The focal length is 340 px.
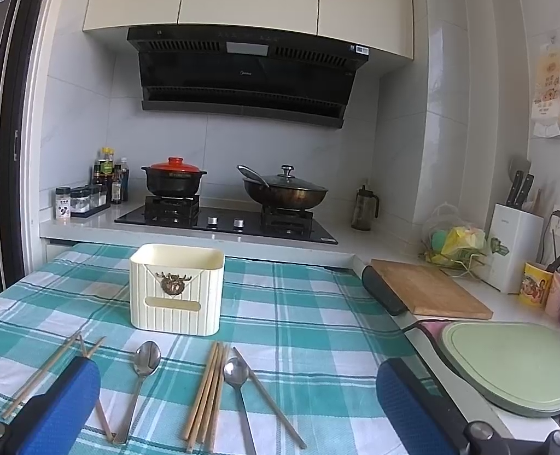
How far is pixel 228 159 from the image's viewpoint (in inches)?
57.87

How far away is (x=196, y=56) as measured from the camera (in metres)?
1.180

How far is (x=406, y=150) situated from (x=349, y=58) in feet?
1.282

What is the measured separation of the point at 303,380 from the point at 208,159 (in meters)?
1.185

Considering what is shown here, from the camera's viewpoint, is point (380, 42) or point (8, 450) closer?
point (8, 450)

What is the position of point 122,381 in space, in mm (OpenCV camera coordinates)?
(-210, 207, 384)

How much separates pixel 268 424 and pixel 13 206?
96.7cm

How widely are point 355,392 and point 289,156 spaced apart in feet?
3.903

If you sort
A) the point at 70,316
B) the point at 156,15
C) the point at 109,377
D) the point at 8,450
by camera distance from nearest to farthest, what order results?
the point at 8,450 → the point at 109,377 → the point at 70,316 → the point at 156,15

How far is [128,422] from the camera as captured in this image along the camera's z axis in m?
0.311

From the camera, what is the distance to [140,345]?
0.479m

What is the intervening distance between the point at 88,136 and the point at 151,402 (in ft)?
3.953

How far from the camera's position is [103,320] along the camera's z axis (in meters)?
0.527

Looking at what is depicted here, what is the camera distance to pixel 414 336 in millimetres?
568

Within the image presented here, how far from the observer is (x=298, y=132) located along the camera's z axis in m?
1.474

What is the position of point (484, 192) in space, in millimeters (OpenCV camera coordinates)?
(666, -128, 945)

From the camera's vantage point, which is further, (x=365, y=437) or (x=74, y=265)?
(x=74, y=265)

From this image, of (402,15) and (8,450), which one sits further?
(402,15)

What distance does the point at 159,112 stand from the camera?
1.393 metres

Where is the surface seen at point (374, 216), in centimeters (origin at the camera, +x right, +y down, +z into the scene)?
(40.8, -5.0, 141.7)

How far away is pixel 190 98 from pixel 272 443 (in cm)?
130.5

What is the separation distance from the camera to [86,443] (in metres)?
0.261

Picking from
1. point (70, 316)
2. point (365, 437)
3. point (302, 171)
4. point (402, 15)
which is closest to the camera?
point (365, 437)
